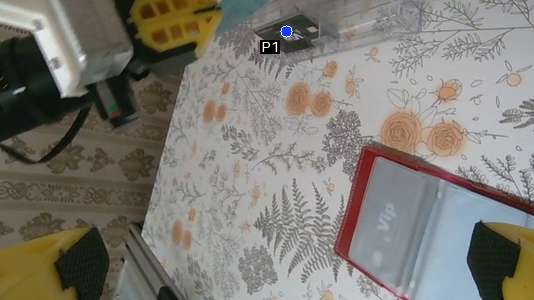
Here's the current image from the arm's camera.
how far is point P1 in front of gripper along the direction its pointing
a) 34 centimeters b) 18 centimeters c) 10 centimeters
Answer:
a
